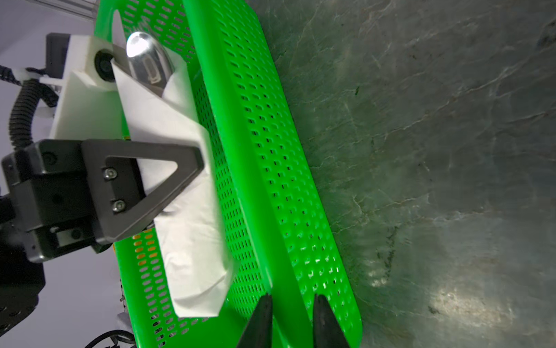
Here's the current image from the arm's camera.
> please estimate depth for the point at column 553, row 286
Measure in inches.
4.1 inches
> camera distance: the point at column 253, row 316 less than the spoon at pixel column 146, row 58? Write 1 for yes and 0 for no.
1
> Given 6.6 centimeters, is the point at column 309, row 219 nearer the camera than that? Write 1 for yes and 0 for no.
0
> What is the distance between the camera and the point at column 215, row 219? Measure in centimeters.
15.8 centimeters
